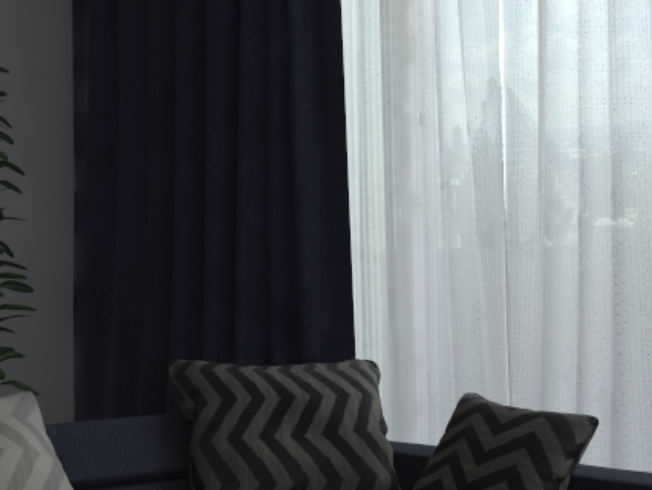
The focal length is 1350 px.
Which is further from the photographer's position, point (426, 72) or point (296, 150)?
point (296, 150)

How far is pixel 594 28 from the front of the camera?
13.2ft

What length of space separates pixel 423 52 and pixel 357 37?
345 millimetres

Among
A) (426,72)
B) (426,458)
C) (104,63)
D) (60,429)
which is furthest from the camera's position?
(104,63)

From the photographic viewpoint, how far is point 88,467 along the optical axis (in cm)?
334

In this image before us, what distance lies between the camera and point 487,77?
169 inches

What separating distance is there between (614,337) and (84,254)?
8.21 feet

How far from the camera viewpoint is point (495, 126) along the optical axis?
4.25 m

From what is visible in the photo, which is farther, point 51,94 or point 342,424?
point 51,94

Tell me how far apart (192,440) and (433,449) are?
64 cm

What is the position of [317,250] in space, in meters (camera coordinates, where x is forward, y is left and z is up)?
(4.70, 0.03, -0.02)

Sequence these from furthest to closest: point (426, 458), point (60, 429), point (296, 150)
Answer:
point (296, 150) → point (426, 458) → point (60, 429)

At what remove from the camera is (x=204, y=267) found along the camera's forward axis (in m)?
5.18

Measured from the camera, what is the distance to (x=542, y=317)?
408cm

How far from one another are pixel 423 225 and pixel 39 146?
1945 millimetres

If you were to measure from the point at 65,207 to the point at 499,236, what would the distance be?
2.19 metres

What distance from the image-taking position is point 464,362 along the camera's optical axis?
432 centimetres

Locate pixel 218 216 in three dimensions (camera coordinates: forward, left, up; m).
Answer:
(5.02, 0.40, 0.11)

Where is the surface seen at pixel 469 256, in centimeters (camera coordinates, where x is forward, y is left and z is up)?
(435, -44, -3)

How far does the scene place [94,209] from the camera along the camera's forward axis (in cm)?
559

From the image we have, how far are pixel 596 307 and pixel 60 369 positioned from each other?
253 centimetres

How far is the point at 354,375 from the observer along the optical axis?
12.1 ft

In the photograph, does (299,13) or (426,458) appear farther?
(299,13)
